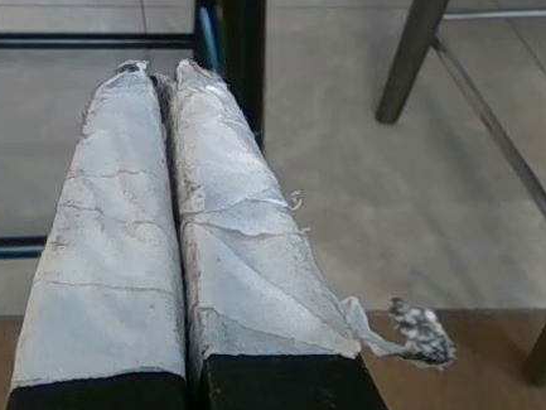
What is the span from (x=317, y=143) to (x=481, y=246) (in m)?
0.256

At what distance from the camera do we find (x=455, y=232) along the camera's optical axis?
1144 millimetres

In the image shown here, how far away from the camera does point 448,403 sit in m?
0.963

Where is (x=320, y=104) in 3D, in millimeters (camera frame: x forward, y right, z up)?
(1280, 67, 155)

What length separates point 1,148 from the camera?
1089 millimetres

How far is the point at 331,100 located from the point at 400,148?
0.131 m

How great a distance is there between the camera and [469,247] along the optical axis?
1130 mm

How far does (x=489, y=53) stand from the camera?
1452 millimetres

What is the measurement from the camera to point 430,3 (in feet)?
3.675

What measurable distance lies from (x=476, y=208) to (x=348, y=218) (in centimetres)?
17.8

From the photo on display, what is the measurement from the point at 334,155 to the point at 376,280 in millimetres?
223

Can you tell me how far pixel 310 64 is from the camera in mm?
1348

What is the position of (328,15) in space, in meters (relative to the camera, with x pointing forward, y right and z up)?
(1.458, 0.091, 0.330)

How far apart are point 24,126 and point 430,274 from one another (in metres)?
0.572

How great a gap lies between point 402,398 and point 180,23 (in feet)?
2.362

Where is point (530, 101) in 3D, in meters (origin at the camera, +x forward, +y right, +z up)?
(1.372, 0.385, 0.164)

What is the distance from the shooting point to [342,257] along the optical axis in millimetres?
1074

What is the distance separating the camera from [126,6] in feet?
4.530
